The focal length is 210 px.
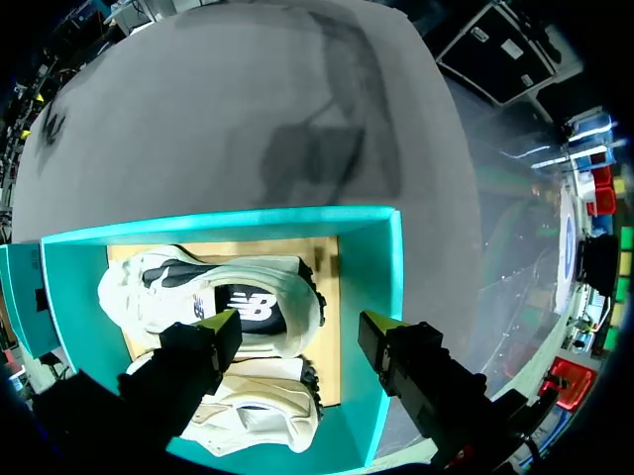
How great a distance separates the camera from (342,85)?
0.861ft

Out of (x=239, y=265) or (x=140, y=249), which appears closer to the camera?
(x=239, y=265)

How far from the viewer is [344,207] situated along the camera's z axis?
11.6cm

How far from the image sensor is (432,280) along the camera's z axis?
0.917ft

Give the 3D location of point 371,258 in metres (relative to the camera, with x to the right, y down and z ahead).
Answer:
(0.046, 0.016, 0.152)

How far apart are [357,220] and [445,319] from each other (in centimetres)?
30.3

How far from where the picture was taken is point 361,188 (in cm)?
26.4

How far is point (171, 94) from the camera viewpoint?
23.1 centimetres

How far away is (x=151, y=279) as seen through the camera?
159 millimetres

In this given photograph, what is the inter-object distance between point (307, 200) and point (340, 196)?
0.042 meters

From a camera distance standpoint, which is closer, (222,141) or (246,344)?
(246,344)

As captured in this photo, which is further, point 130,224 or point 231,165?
point 231,165

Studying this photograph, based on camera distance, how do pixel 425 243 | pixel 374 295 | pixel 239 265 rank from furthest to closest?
pixel 425 243
pixel 239 265
pixel 374 295

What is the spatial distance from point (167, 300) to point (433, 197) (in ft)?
1.187

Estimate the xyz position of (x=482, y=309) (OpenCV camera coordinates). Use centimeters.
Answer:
(35.4, 14.8, 30.1)

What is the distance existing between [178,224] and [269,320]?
134 millimetres

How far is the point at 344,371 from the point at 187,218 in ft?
0.843

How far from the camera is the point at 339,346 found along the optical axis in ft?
0.838

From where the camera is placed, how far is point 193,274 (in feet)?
0.532

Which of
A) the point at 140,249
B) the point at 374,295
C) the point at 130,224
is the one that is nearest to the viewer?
the point at 130,224

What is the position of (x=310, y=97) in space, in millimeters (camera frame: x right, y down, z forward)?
(1, -203, 257)

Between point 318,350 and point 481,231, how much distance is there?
35.6cm

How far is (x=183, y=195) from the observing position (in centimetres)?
23.8
